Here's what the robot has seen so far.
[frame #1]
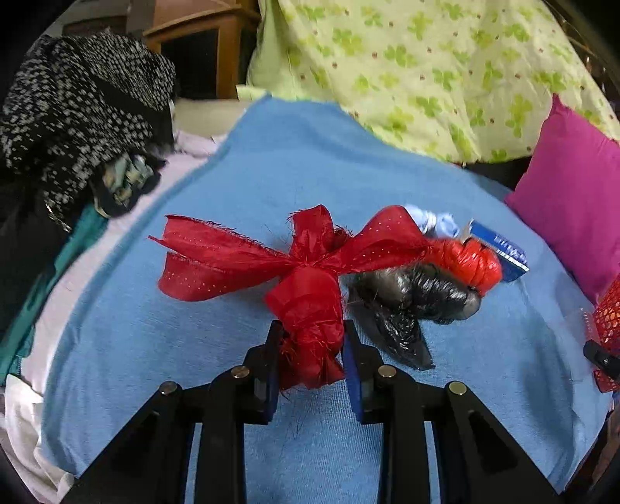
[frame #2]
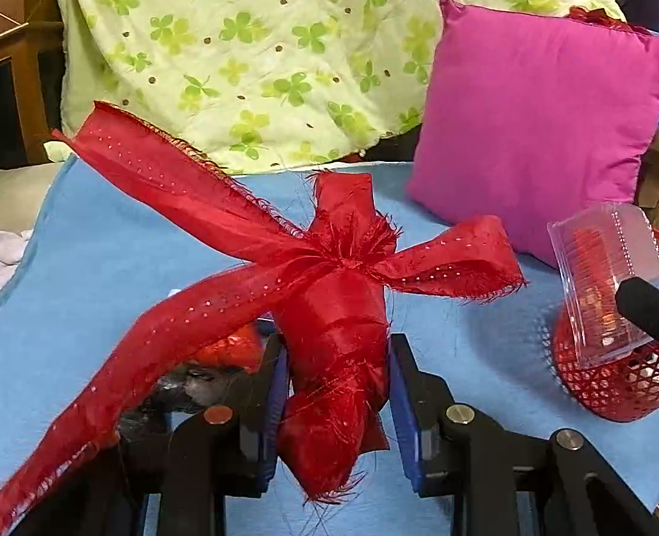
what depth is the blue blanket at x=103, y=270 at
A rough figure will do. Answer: That's 18 in.
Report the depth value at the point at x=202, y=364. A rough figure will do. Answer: I'd say 12 in.
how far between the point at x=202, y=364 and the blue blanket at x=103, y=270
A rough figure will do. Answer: They're about 11 in apart.
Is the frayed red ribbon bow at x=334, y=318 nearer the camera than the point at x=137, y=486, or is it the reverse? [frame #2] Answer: It looks like the point at x=137, y=486 is nearer.
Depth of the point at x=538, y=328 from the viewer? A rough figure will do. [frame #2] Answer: That's 15 in.
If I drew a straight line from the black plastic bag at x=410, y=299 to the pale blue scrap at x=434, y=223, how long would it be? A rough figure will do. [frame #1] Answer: Roughly 5 in.
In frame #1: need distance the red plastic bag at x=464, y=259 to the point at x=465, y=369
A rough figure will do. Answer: ~4 in
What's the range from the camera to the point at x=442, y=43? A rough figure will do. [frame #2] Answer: Approximately 20 in.
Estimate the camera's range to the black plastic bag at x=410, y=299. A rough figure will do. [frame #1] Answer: Depth: 7 in.
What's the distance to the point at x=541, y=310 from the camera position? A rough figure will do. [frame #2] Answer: It's roughly 16 in from the lens.
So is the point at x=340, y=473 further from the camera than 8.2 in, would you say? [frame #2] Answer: no
